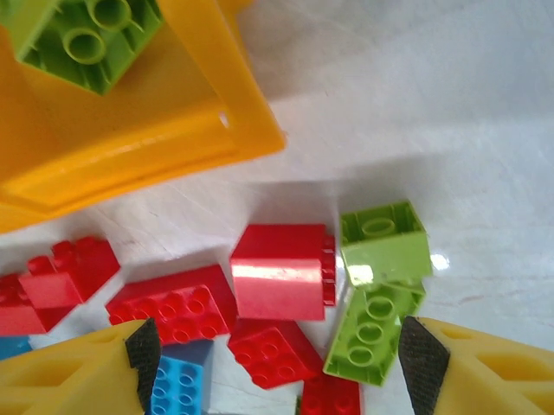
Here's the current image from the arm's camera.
- Distance from the jaw tips to the lime green brick near (87, 35) along the approach axis? Measure in cm. Roughly is fine. Leave out the unit.
= 7
- Distance from the jaw tips to the orange bin near (131, 147) along the approach axis? Measure in cm. Roughly is fine. Leave out the unit.
= 4
- Tell me the up/down offset of the orange bin near (131, 147) relative to the end effector's line of sight in the wrist image. Measure in cm. Roughly is fine.
= up: 4
- The orange bin near (131, 147) is on the left or the right of the end effector?
= left
- Do we move right or left to line up with the lime green brick near (87, 35)?
= left
